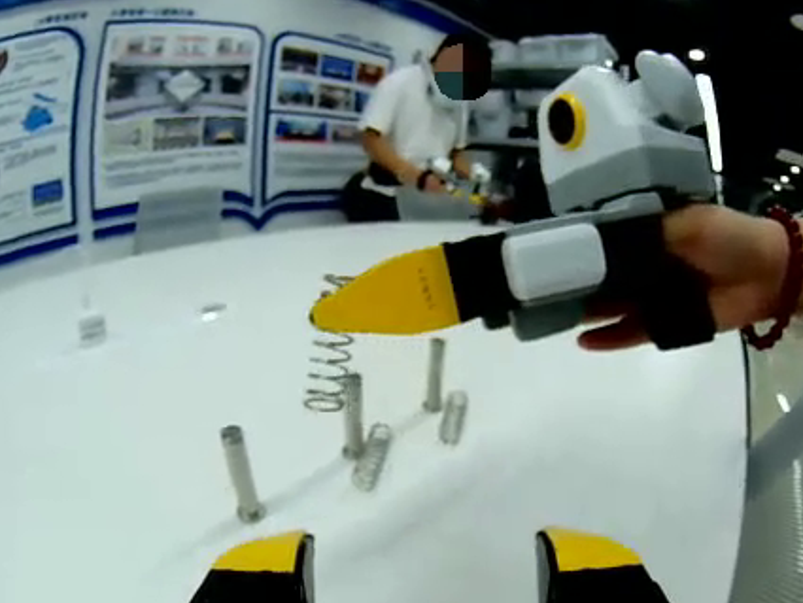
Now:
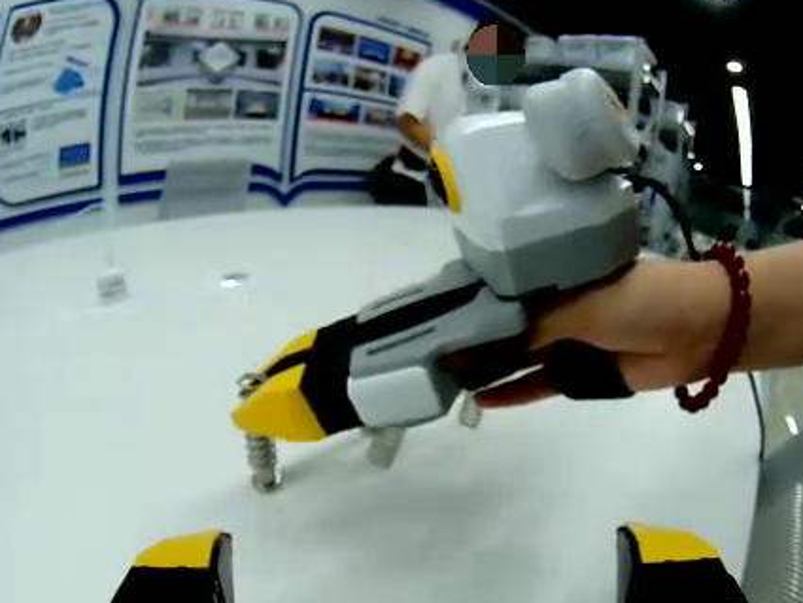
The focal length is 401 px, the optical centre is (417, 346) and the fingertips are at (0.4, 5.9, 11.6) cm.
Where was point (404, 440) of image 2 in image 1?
[386, 463]
